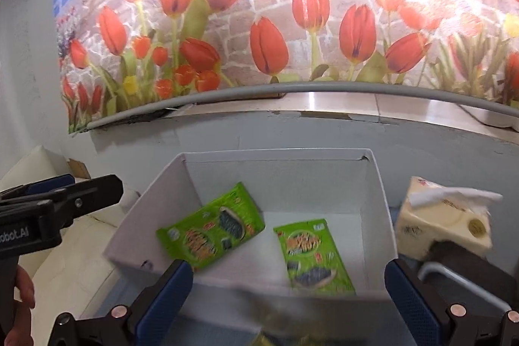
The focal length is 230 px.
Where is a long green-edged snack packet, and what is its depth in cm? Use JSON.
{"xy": [226, 222], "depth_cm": 32.3}
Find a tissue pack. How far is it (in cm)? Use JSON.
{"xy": [446, 214], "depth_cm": 23.7}
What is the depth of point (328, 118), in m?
0.395
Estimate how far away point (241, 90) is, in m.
0.374
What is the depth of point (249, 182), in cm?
35.0
